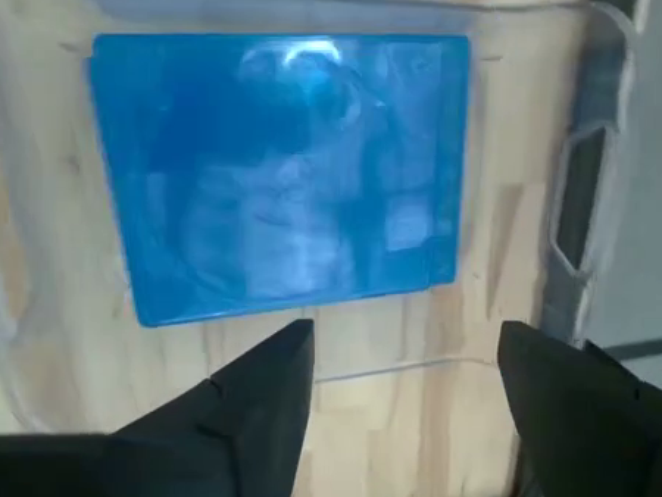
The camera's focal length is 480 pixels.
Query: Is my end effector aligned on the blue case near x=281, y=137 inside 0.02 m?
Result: no
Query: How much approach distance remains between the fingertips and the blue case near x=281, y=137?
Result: roughly 0.143 m
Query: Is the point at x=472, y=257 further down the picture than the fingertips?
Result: no
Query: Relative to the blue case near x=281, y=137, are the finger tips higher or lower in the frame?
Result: lower
